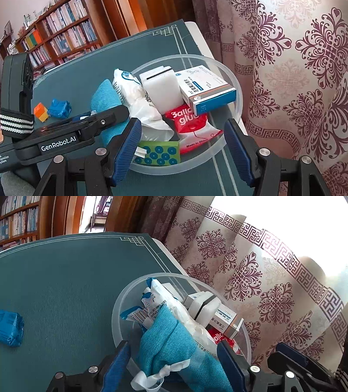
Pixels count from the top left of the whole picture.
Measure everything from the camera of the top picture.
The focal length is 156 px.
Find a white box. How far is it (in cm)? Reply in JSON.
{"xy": [161, 90], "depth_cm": 21.1}
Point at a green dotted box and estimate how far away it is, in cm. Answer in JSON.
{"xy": [160, 152], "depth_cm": 16.0}
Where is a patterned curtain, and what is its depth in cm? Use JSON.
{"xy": [308, 59], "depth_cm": 20.5}
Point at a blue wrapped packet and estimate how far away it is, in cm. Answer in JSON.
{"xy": [59, 108], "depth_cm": 29.3}
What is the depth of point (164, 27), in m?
0.531
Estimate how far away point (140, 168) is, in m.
0.153
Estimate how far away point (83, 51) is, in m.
1.322
